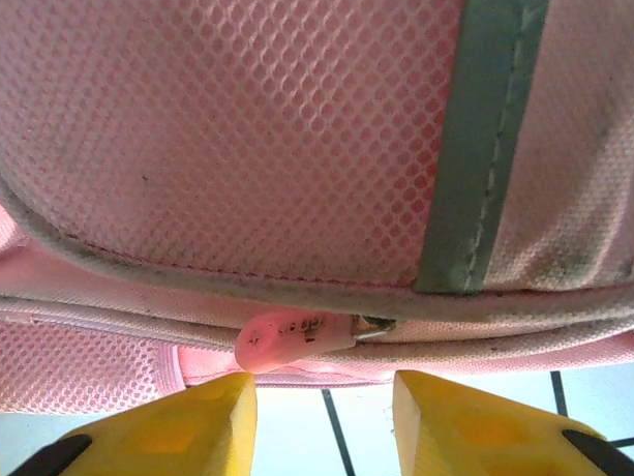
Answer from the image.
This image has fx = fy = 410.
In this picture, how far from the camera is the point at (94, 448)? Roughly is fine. 6 cm.
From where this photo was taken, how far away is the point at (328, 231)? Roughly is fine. 7 cm.
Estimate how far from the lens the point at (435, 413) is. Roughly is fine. 7 cm.
